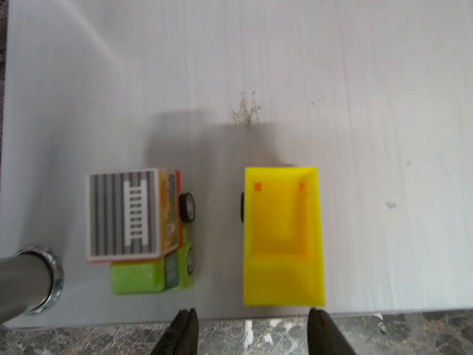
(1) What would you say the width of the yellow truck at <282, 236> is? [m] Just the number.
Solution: 0.026
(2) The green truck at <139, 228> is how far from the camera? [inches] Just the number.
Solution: 3.3
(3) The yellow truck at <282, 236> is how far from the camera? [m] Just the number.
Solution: 0.090
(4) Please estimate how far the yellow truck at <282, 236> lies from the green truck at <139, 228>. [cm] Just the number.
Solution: 4.9
